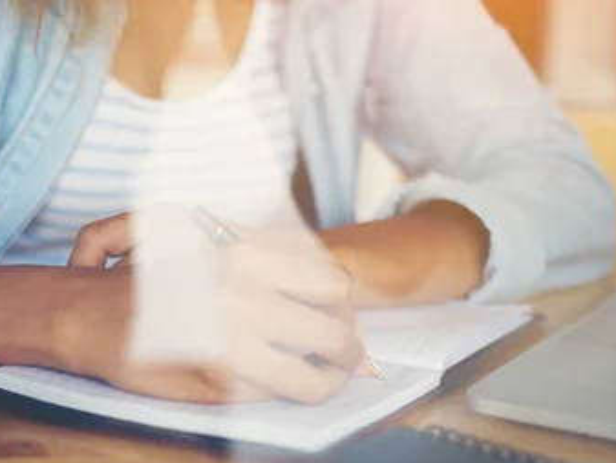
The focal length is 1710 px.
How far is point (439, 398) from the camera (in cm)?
79.8
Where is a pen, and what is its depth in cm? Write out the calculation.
Position in the image: (229, 238)
Edges: (194, 209), (382, 376)
Apparent size = sqrt((382 - 194)^2 + (376 - 209)^2) = 251 px
Real size ≈ 12.1 cm
Distance = focal length * real size / apparent size = 1710 * 12.1 / 251 = 82.4 cm
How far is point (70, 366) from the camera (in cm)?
78.6
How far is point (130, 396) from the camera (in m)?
0.768
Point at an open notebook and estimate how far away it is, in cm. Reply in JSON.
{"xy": [287, 421], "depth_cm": 72.5}
